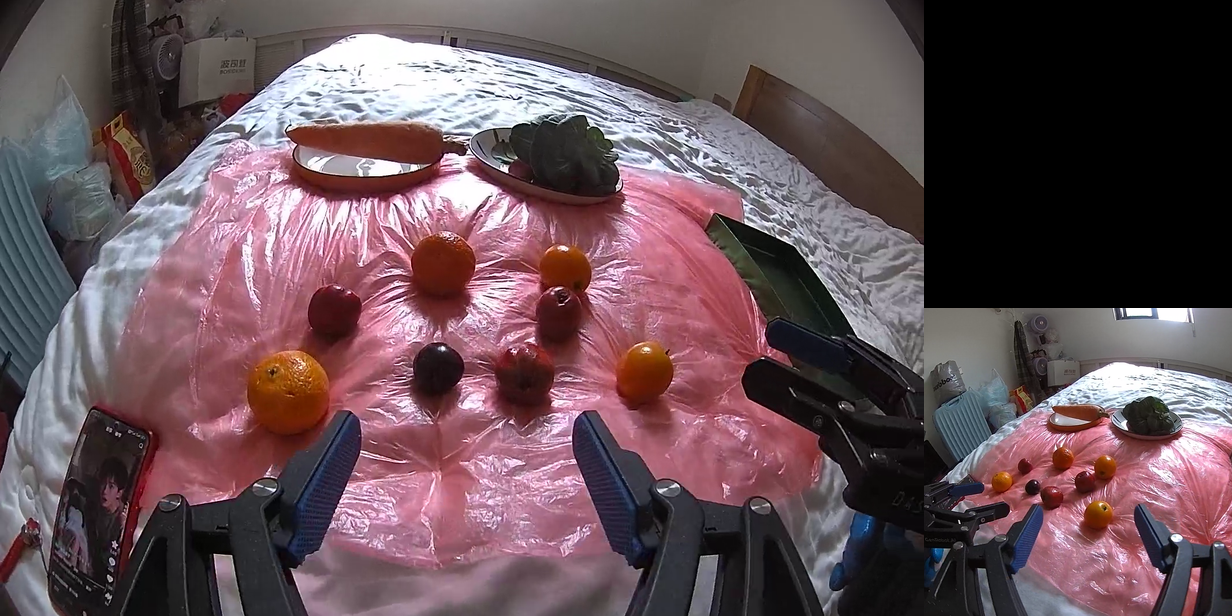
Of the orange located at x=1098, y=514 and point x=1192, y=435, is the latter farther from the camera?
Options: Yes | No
Yes
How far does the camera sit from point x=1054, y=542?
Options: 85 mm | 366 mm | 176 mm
176 mm
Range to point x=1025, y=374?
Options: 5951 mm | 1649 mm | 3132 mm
1649 mm
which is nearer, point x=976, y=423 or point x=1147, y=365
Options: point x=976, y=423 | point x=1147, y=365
point x=976, y=423
